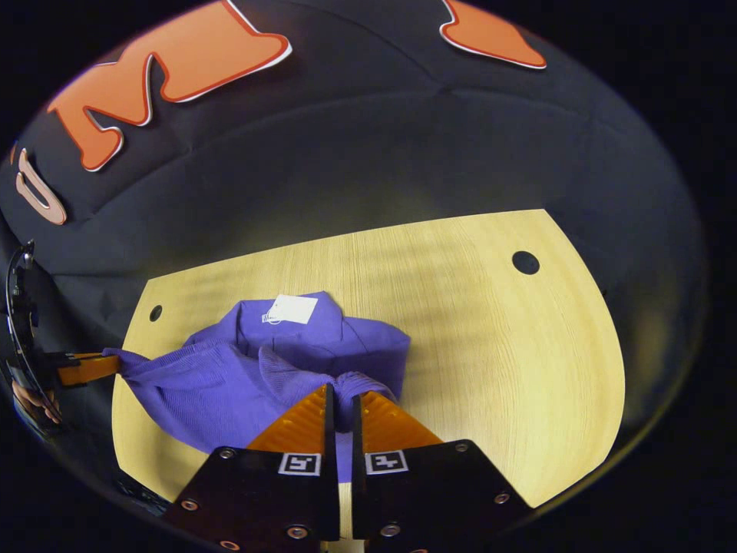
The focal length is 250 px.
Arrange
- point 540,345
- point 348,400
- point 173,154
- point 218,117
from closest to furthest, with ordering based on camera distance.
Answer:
point 348,400 → point 218,117 → point 173,154 → point 540,345

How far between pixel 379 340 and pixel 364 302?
3.19 inches

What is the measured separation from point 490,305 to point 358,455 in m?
0.340

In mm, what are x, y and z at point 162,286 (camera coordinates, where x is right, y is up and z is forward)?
(-566, -26, 509)

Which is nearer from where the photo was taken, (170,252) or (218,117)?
(218,117)

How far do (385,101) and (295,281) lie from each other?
1.202ft

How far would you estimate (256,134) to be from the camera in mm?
228

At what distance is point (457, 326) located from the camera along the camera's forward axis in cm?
33.8

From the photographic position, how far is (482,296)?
0.362 meters

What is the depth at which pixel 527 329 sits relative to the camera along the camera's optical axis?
310 mm

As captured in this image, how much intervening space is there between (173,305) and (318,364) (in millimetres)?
419

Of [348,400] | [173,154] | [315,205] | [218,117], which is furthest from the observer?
[315,205]

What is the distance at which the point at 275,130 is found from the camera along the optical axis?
230 mm

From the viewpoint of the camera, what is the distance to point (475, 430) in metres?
0.230

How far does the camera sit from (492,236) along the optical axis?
1.434 ft

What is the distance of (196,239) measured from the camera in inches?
15.94

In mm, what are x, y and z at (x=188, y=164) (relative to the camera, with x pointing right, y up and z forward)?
(-236, 178, 236)

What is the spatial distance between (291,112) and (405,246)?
1.059 feet

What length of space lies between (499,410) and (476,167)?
39.1cm

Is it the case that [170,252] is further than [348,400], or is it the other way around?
[170,252]

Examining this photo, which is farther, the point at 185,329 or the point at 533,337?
the point at 185,329

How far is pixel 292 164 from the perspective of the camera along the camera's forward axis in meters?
0.289

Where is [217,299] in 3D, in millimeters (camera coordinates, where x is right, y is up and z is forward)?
(-313, -53, 445)
